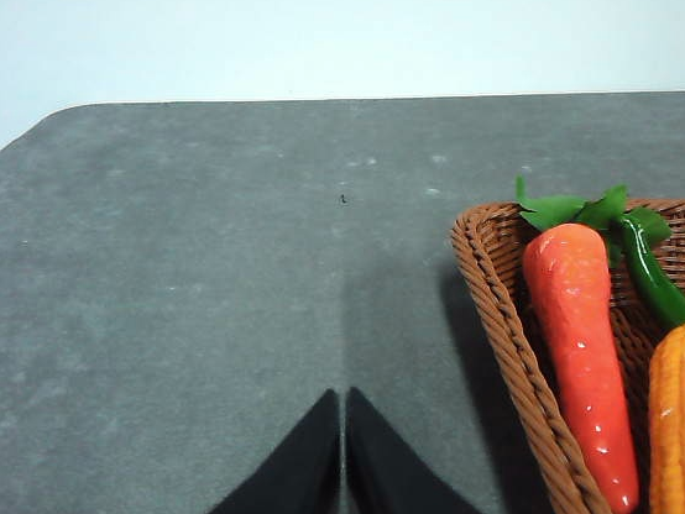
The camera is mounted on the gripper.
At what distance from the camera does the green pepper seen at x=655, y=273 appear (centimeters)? about 29.1 centimeters
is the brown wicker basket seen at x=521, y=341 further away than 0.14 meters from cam yes
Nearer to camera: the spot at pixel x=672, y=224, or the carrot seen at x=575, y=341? the carrot seen at x=575, y=341
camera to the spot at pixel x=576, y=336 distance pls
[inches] about 9.8 inches
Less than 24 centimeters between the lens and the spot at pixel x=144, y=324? no
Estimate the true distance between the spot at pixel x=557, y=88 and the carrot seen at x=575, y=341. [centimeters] about 57.3 centimeters
